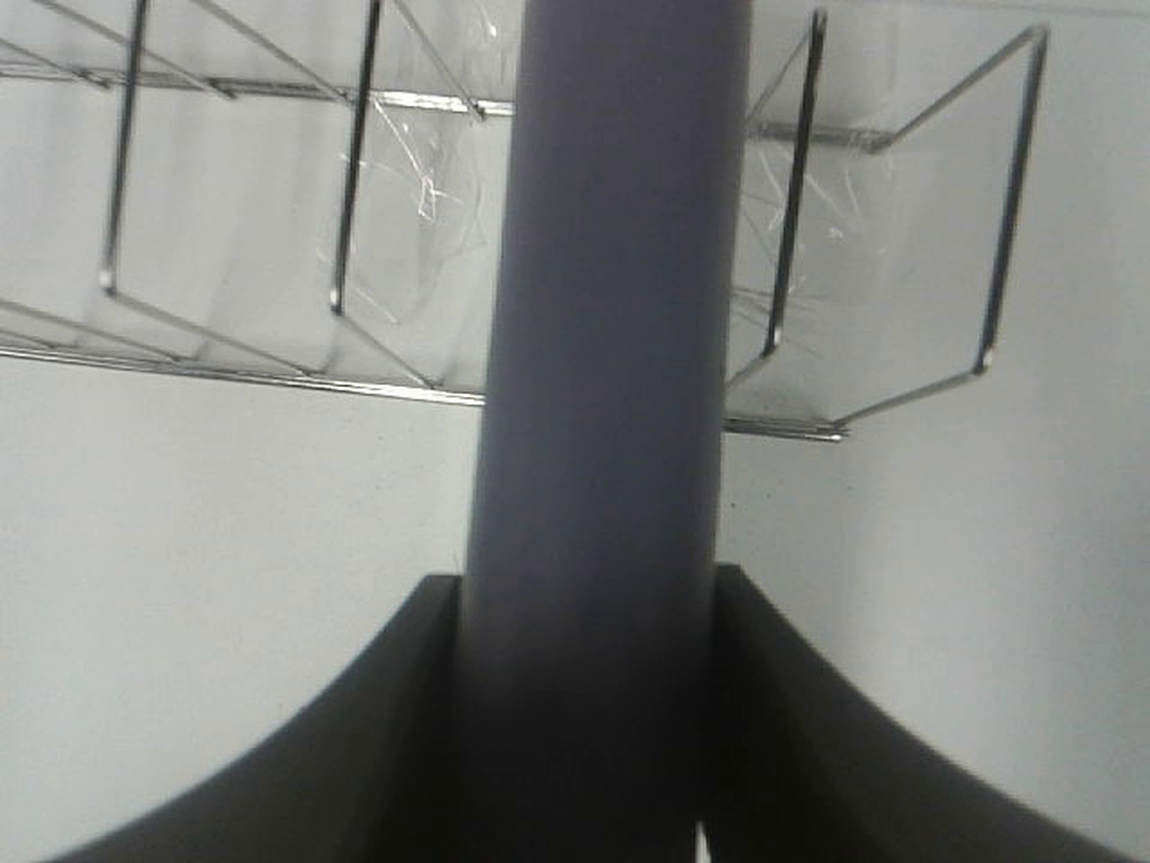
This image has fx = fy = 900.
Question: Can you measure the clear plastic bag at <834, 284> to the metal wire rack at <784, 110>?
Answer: roughly 5.1 centimetres

